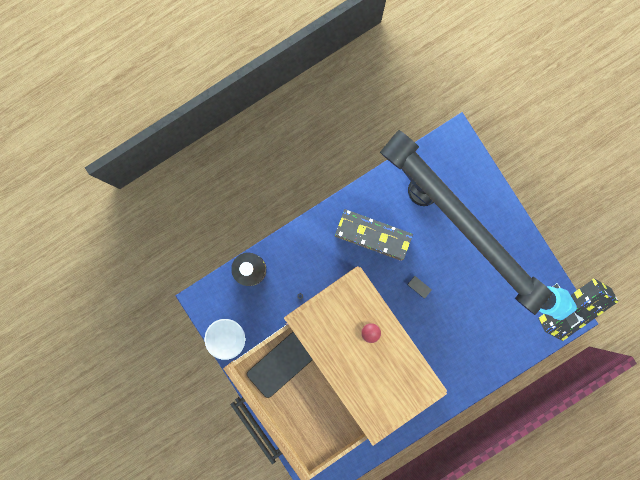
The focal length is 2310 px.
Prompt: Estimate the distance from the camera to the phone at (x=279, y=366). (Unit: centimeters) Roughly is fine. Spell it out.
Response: Five hundred twelve centimetres.

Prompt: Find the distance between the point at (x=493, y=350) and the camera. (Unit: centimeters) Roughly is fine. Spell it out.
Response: Five hundred forty-two centimetres.

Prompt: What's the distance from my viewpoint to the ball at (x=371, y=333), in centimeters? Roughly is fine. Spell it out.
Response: Four hundred ninety-five centimetres.

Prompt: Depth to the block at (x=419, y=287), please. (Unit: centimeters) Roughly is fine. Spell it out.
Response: Five hundred thirty-eight centimetres.

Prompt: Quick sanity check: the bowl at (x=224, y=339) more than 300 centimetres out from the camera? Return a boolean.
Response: True

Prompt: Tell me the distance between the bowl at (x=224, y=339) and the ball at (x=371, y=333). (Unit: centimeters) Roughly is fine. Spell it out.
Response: Fifty-seven centimetres.

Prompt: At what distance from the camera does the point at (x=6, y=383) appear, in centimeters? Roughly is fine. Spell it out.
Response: Six hundred eleven centimetres.

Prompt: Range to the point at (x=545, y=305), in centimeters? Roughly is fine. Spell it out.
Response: Five hundred one centimetres.

